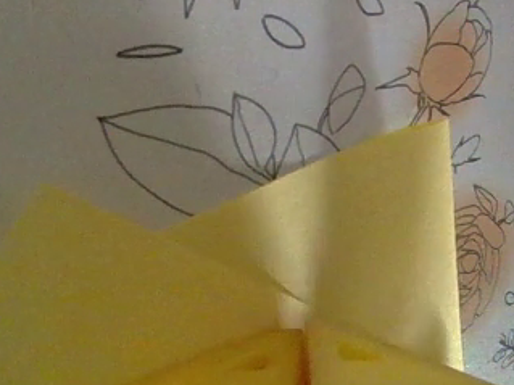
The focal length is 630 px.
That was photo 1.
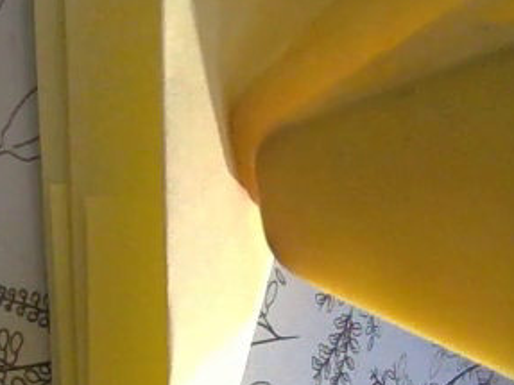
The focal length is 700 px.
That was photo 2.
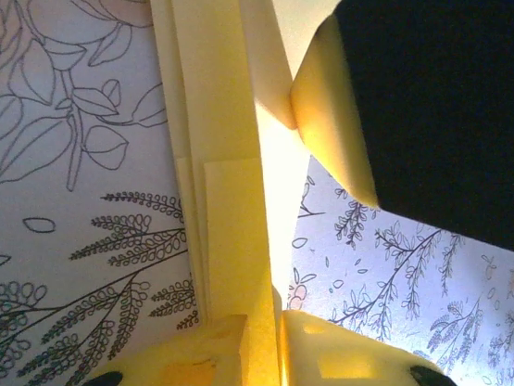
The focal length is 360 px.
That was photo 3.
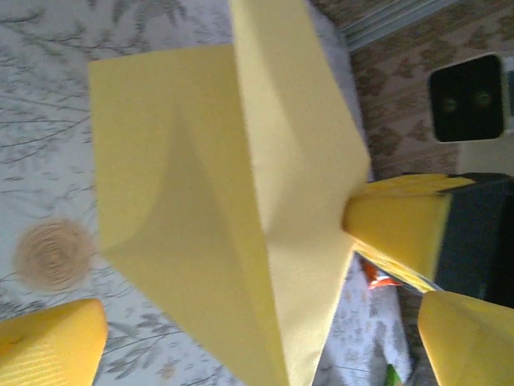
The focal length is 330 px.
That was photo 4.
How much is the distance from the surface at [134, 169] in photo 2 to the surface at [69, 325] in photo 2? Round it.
2 centimetres
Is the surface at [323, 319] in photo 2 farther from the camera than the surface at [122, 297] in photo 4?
No
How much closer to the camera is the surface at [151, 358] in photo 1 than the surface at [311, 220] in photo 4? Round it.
5 centimetres
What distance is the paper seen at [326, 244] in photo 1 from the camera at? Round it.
9 centimetres
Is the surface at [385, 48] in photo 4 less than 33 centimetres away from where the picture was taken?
No
